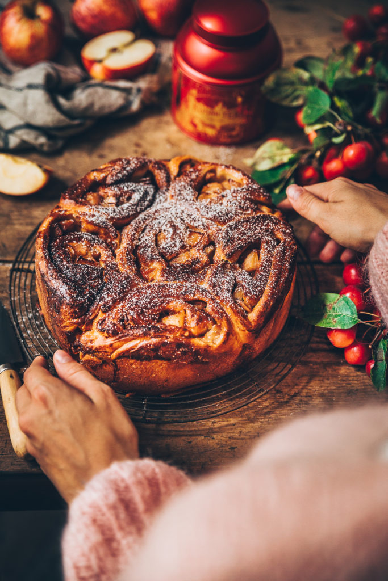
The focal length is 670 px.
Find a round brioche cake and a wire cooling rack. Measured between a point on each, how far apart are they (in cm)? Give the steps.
Round brioche cake: pixel (165, 272), depth ≈ 56.9 cm
Wire cooling rack: pixel (191, 397), depth ≈ 57.0 cm
Difference across the image ≈ 10.9 cm
Depth difference = 57.0 - 56.9 = 0.1 cm
Total distance = √(difference across the image² + depth difference²) = √(10.9² + 0.1²) = 10.9 cm
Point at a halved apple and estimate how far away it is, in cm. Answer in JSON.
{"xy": [117, 55], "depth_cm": 81.9}
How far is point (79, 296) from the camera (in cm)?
54.8
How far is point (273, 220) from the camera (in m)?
0.615
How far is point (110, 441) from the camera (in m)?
0.483
